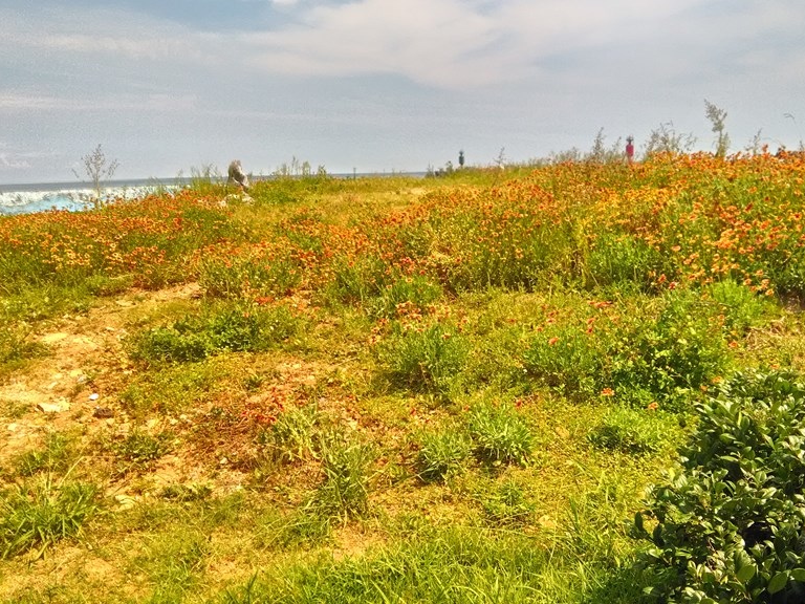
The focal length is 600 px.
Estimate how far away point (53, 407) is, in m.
4.391
